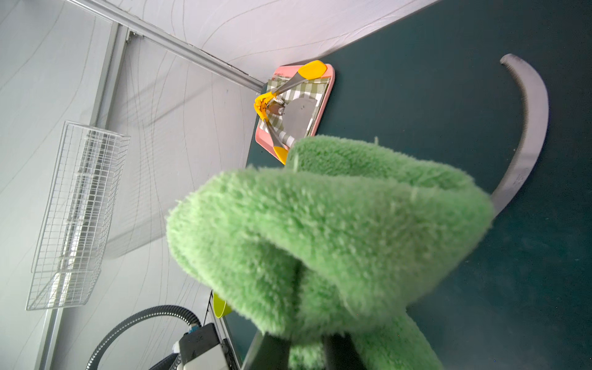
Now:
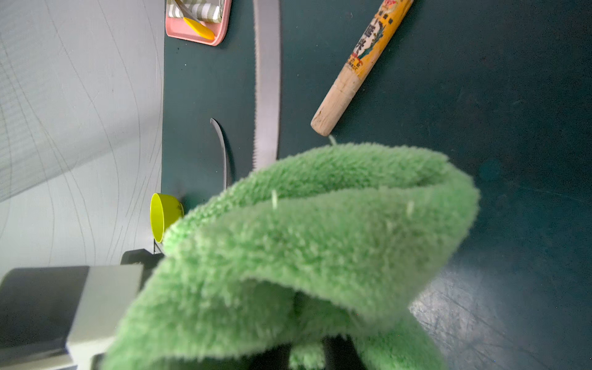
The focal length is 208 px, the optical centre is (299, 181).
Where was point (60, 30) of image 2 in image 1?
[186, 137]
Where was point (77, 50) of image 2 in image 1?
[193, 149]
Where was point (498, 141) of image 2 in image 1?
out of view
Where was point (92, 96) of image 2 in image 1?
[194, 180]
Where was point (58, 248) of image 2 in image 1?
[143, 296]
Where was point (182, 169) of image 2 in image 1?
hidden
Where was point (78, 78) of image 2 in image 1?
[189, 168]
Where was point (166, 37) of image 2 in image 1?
[253, 141]
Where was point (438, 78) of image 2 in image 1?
[503, 315]
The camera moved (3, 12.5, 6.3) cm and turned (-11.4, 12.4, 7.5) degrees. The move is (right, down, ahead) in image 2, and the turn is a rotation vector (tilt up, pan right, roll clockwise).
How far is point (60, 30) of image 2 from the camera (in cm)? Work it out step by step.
In image 1: (186, 137)
Lens distortion: small, but non-square pixels can throw off triangulation
Depth by eye ≈ 46.8 cm
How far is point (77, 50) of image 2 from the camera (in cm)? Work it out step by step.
In image 1: (193, 149)
Lens distortion: small, but non-square pixels can throw off triangulation
Depth by eye ≈ 49.1 cm
